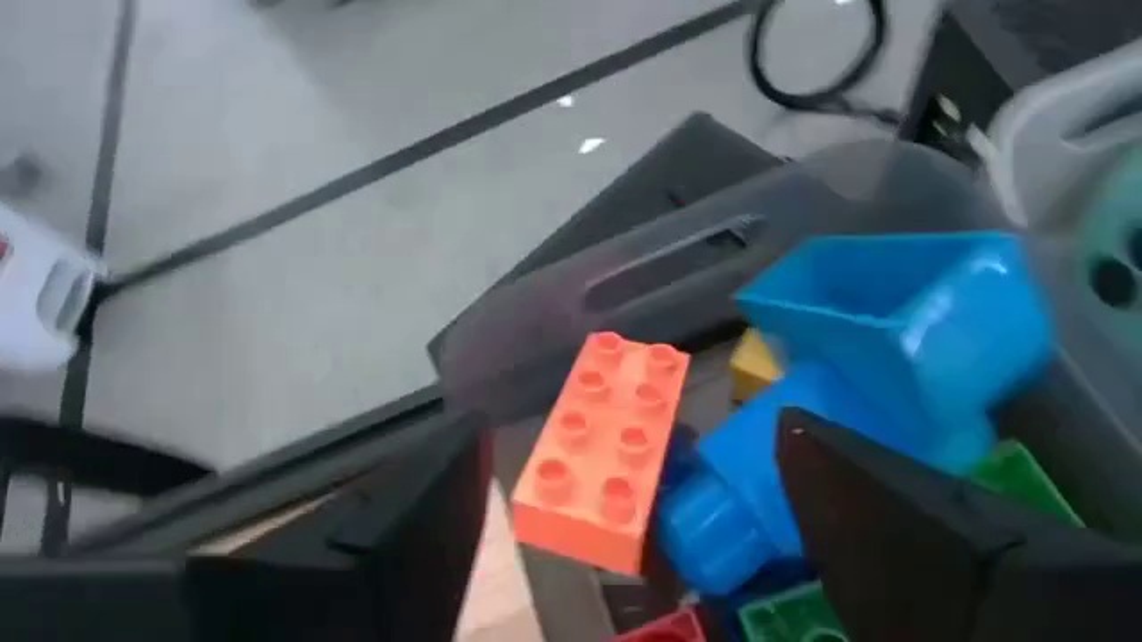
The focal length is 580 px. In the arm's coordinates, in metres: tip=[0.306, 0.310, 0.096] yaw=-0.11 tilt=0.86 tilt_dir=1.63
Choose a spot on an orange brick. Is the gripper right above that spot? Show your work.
Orange brick: at (598, 444)
Going straight down, the gripper lands at: (642, 463)
Gap right in the image ~ -0.010 m
Gap up in the image ~ 0.005 m
Image right, in the arm's axes = (cos(yaw), sin(yaw)) = (cos(-0.11), sin(-0.11)) = (0.994, -0.110)
Image up, in the arm's axes = (-sin(yaw), cos(yaw)) = (0.110, 0.994)
Move = gap right * image right + gap up * image up = -0.010 * (0.994, -0.110) + 0.005 * (0.110, 0.994) = (-0.009, 0.006) m
Target = tip + move = (0.306, 0.310) + (-0.009, 0.006) = (0.297, 0.316) m
Length of the move = sqrt((-0.009)**2 + 0.006**2) = 0.011 m
Lined up (within 0.02 m)? 0.011 < 0.02, so yes
